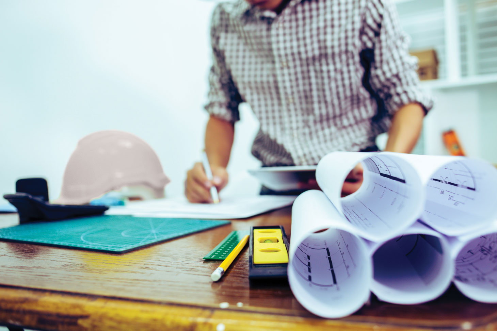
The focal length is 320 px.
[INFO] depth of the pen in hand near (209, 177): 0.838 m
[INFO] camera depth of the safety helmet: 0.801 m
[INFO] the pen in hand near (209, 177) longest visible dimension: 0.142 m
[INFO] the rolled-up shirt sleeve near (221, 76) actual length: 0.360 m
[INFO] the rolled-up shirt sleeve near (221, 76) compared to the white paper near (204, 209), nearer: the white paper
